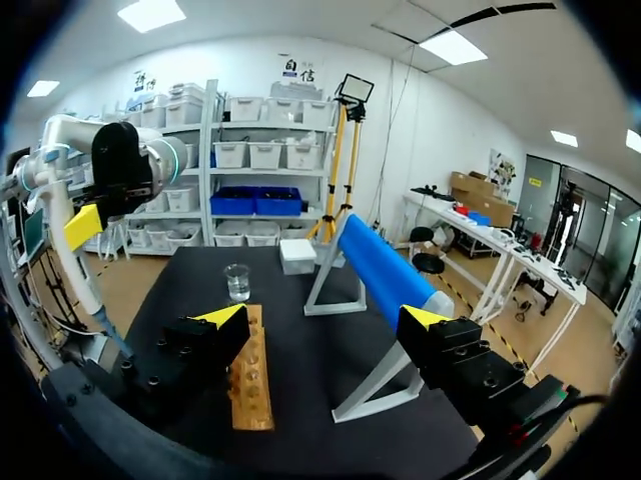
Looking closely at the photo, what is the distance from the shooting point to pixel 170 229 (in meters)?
1.834

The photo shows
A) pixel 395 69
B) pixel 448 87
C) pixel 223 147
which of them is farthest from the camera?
pixel 448 87

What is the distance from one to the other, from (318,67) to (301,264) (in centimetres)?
237.9

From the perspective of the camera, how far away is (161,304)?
16.83 inches

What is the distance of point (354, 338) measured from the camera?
0.442 m

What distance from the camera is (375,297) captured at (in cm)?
27.0

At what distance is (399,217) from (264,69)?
2.648 metres

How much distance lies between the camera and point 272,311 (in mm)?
500

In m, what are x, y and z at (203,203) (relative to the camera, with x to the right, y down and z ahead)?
(-1.123, -0.279, 1.722)

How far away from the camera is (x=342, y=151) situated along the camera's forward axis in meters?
2.325

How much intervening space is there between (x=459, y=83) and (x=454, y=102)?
37.0 centimetres

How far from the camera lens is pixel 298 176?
2368 mm

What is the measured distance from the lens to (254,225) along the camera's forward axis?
7.260 feet

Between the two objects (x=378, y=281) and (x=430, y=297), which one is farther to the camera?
(x=378, y=281)

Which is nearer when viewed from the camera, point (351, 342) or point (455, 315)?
point (351, 342)

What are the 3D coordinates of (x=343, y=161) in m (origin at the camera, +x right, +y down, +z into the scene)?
(0.213, -0.846, 2.376)

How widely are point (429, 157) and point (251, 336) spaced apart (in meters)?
3.164
